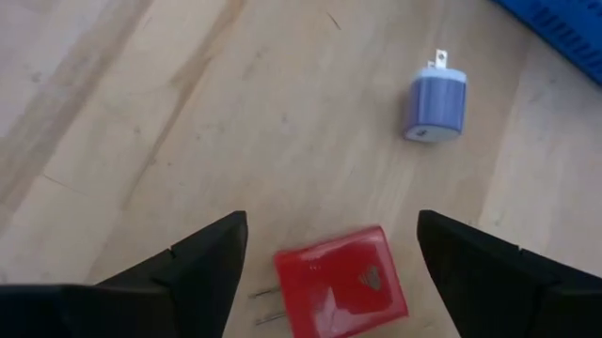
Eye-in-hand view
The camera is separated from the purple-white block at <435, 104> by 16.0 cm.
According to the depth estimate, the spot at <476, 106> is 19.4 cm from the camera.
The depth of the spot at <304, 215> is 16.7 cm.
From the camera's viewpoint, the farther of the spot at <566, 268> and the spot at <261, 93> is the spot at <261, 93>.
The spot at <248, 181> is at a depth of 16.7 cm.
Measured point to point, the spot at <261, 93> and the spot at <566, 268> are 15.3 cm apart.
